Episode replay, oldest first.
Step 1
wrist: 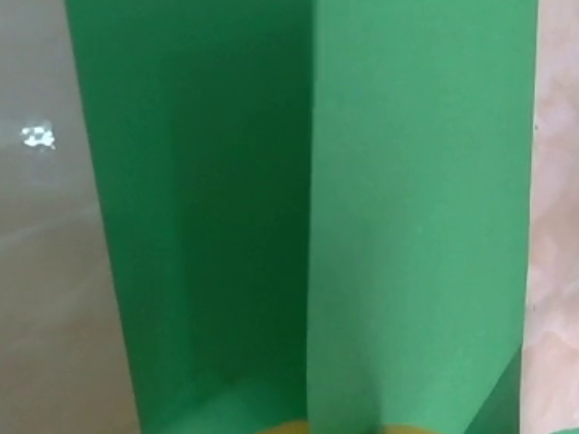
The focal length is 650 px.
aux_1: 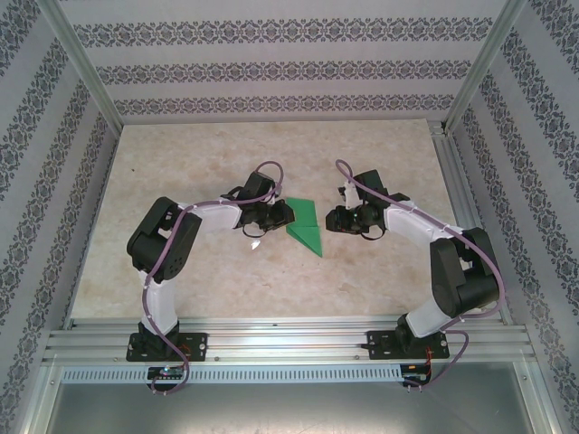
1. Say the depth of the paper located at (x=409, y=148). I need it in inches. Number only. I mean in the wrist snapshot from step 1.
4.7
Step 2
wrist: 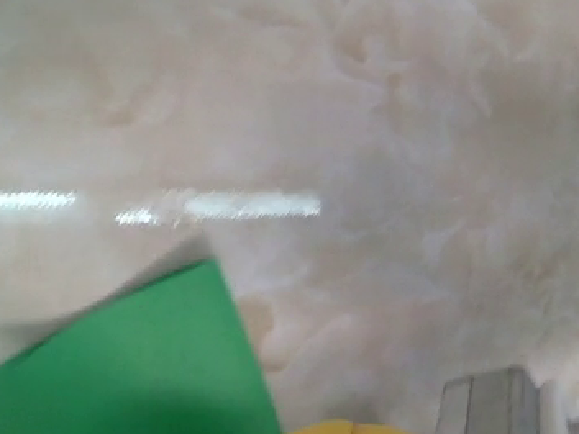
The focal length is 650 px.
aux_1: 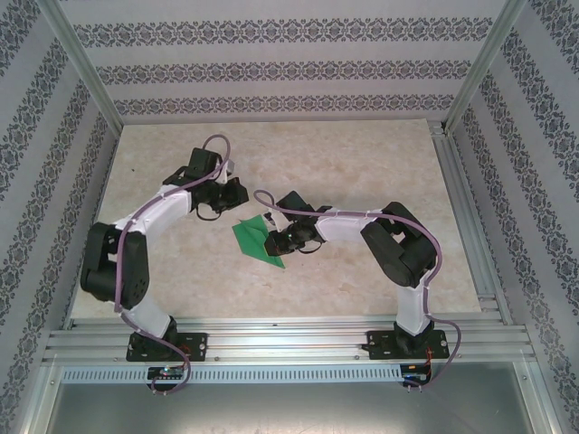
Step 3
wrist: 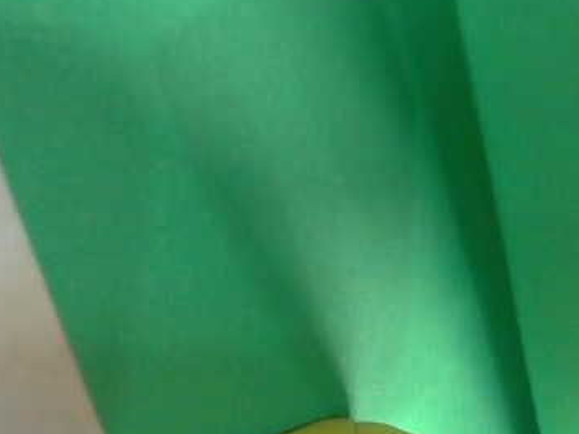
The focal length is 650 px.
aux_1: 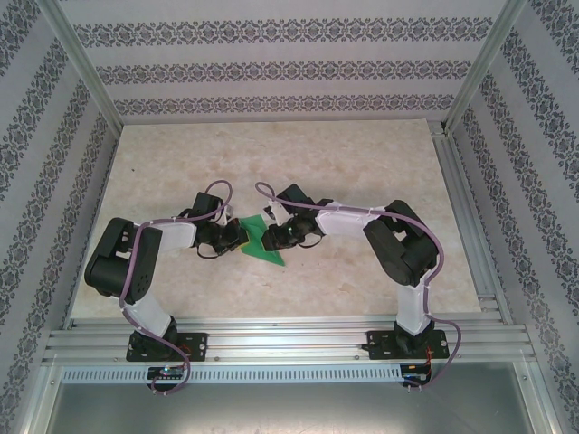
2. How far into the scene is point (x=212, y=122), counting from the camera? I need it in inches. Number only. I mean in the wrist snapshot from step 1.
3.8
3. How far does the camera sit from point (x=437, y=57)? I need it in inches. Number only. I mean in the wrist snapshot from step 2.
9.6
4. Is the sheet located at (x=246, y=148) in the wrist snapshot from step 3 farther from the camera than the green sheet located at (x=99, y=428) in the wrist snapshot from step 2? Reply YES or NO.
NO
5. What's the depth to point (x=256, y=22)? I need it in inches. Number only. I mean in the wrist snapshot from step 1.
3.9
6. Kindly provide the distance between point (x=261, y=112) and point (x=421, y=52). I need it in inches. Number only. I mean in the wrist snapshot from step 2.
2.9
